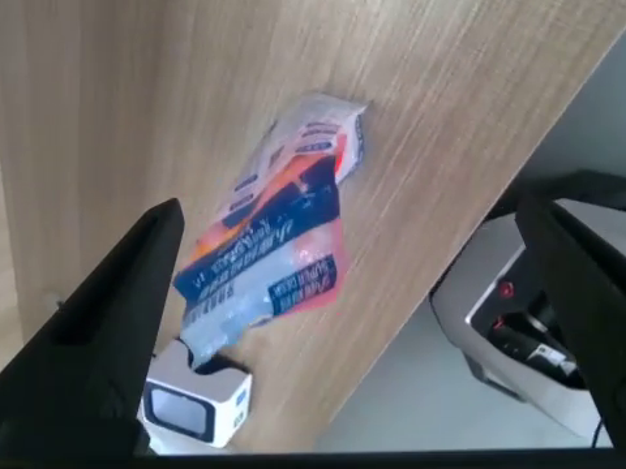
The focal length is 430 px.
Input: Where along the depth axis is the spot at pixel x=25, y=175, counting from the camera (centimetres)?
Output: 45.9
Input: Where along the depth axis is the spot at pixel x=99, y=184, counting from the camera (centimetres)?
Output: 41.4
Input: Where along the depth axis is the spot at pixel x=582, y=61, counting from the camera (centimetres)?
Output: 21.4
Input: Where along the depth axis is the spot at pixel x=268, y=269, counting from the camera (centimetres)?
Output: 18.8
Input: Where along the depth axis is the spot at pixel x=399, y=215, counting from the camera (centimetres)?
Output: 29.5
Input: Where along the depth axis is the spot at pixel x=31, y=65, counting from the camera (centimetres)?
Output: 37.6
